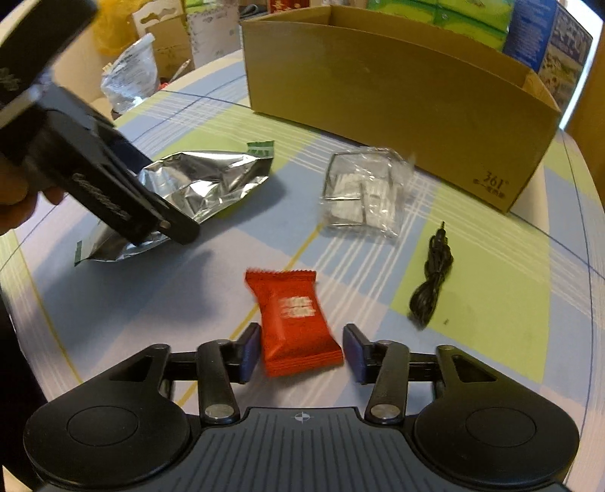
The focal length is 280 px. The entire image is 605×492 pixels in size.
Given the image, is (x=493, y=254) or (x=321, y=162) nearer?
(x=493, y=254)

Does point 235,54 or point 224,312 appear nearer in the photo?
point 224,312

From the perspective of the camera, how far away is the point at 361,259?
0.208 m

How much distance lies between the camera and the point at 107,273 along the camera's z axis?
7.81 inches

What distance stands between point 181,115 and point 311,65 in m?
0.209

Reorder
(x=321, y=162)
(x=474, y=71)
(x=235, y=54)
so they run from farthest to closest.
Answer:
(x=235, y=54) → (x=321, y=162) → (x=474, y=71)

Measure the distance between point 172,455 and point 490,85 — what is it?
0.921 feet

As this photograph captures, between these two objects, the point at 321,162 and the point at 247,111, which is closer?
the point at 321,162

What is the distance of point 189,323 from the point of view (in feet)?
0.582

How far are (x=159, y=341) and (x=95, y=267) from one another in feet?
0.340

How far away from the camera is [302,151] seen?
0.936 ft

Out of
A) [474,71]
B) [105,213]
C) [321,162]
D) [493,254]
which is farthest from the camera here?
[321,162]

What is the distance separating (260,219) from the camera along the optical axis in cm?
23.0

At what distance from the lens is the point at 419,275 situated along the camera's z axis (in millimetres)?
200

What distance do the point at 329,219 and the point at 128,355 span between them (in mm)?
185

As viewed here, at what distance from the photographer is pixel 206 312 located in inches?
7.18

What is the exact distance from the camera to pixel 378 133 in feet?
0.872

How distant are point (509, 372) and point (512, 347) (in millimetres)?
22

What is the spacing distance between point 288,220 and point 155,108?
0.335 meters

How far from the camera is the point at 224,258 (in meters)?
0.208

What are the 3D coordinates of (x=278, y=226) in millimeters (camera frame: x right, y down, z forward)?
(-17, -27, 226)

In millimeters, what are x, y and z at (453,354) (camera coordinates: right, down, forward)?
(50, 30, 78)

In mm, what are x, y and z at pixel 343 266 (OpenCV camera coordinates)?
(32, 4, 204)
